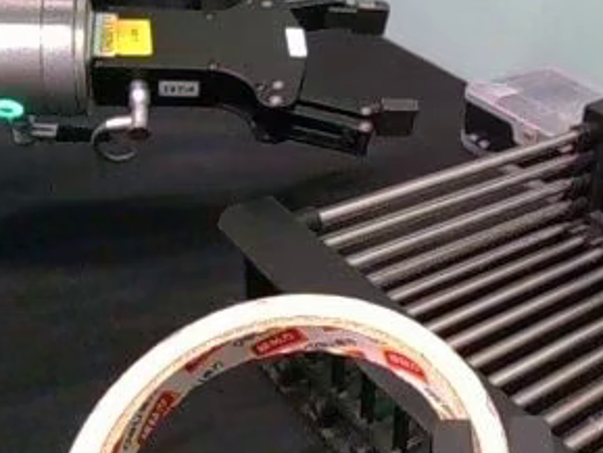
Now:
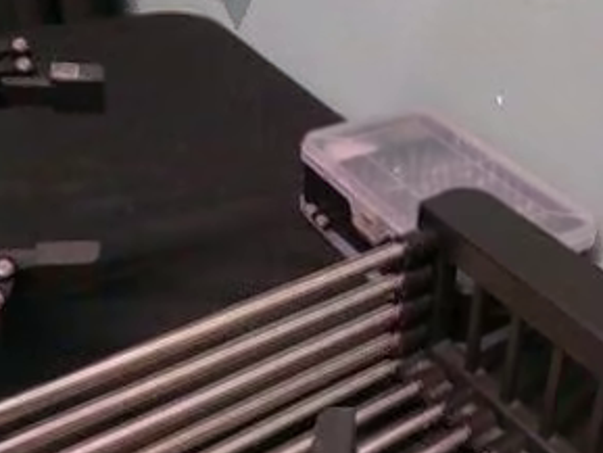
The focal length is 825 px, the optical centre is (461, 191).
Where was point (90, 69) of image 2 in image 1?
[381, 7]
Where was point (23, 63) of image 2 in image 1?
out of view
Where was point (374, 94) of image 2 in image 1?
[500, 63]
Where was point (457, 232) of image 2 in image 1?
out of view
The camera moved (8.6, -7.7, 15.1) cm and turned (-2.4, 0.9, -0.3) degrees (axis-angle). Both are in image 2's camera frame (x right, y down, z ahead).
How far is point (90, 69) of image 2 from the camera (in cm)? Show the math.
In image 1: (381, 7)
Lens distortion: small
Corrected for the turn = (381, 7) rotated by (2.4, -0.9, 0.3) degrees = (368, -30)
Disparity in x = 368 - 90 = 278 px
Pixels from centre = 368 - 461 = -93 px
Depth = (focal length · move right - pixels from centre · move ahead) / disparity = (825 · 8.6 - (-93) · 15.1) / 278 = (7095 - (-1404.3)) / 278 = 8499.3 / 278 = 30.6 cm
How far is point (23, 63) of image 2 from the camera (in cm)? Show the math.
In image 1: out of view, so can't triangulate
Estimated depth ≈ 29.6 cm
